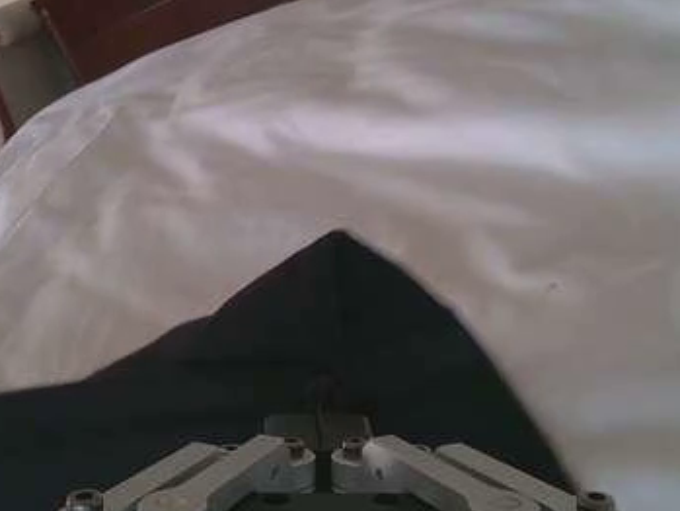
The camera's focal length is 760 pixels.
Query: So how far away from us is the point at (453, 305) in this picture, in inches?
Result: The camera is 13.9 in from the point at (453, 305).
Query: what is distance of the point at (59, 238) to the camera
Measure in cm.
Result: 67.9 cm.
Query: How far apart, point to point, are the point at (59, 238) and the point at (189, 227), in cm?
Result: Best guess: 18.2 cm.
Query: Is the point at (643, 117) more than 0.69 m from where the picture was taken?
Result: no
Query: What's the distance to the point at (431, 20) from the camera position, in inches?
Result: That's 29.8 in.
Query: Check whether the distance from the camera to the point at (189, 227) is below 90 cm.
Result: yes
